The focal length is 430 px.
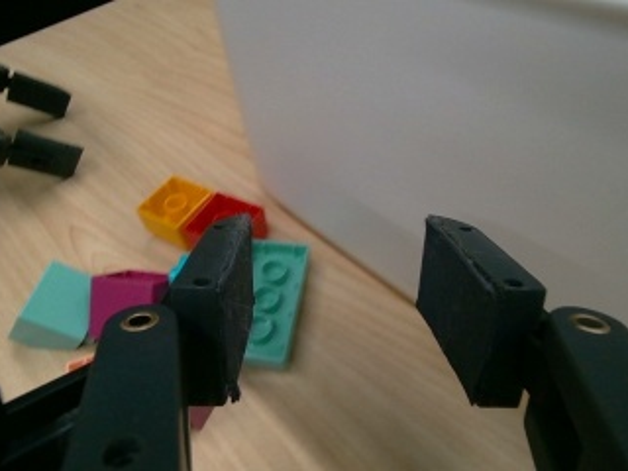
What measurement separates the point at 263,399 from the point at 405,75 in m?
0.139

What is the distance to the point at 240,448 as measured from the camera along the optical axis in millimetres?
170

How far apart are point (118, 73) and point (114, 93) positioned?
0.115 feet

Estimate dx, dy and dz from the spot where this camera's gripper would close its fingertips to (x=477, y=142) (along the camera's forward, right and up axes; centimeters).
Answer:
(0.2, 3.8, 3.1)

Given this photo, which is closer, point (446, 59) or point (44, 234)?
point (446, 59)

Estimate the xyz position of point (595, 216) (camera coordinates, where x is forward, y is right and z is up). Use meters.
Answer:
(0.104, 0.068, 0.005)

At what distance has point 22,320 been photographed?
0.183 metres

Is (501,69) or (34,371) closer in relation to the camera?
(501,69)

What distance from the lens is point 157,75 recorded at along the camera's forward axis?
0.377 meters

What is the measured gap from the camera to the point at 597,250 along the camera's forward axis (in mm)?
110

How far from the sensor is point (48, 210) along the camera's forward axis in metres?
0.270

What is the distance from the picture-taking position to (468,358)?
0.268ft

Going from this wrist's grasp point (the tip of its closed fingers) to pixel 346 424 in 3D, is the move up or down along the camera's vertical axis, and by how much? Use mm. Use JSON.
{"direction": "down", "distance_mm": 70}

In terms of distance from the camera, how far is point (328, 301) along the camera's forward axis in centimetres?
21.2

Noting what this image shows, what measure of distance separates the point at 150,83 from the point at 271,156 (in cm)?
22.0

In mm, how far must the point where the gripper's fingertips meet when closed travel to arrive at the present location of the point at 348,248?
99

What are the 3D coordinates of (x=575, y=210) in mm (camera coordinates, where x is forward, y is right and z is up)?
(106, 65, 6)

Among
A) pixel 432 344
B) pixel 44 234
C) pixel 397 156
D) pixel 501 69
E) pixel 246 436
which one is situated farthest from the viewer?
pixel 44 234

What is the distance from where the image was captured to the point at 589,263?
4.48 inches

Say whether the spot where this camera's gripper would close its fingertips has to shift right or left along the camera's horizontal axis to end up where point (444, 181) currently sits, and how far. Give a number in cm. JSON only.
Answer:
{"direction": "right", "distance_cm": 3.5}

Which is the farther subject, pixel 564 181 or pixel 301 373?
pixel 301 373

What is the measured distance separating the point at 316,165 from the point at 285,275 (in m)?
0.058

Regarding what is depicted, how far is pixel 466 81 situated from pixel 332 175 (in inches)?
3.26

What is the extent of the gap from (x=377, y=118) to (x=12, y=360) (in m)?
0.204

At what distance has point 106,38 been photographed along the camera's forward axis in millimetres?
438

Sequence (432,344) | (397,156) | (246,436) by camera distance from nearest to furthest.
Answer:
(397,156) → (246,436) → (432,344)

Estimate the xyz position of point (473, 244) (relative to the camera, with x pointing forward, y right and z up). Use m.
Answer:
(0.087, 0.032, -0.002)
